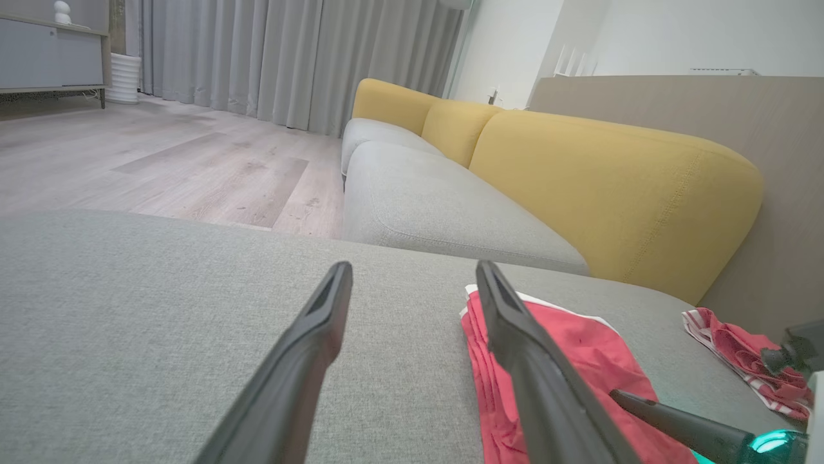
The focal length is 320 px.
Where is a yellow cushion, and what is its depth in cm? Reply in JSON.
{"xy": [642, 192], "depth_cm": 70.8}
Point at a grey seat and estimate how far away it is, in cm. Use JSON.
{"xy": [421, 207], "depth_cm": 70.3}
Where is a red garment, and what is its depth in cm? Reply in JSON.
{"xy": [593, 345], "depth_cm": 25.7}
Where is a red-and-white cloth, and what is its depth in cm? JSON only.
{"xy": [699, 318], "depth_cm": 41.7}
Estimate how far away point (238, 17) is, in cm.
282.9
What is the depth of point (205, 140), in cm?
202.0
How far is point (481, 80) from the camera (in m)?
2.475
